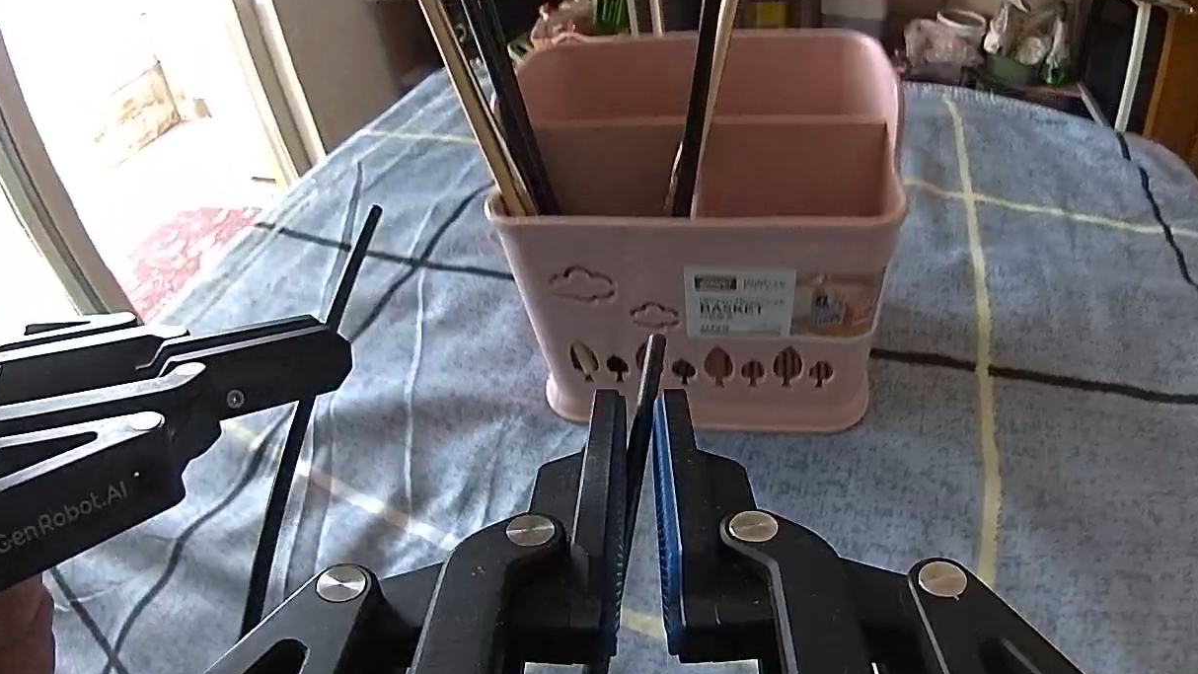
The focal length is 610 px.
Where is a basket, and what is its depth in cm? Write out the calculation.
Pixel: (765, 286)
Edge pixels: (496, 230), (897, 230)
Size in pixels = 897 − 496 = 401 px
True size ≈ 13.4 cm
Depth = focal length × true size / size in pixels = 610 × 13.4 / 401 = 20.4 cm
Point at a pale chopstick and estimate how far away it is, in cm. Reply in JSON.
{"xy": [464, 77], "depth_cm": 20.3}
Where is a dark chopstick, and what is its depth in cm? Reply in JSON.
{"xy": [490, 37], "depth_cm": 20.7}
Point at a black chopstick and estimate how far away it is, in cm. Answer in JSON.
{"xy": [683, 185], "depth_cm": 19.5}
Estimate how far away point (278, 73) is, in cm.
120.8
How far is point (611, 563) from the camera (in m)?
0.075
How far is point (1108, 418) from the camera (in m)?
0.209
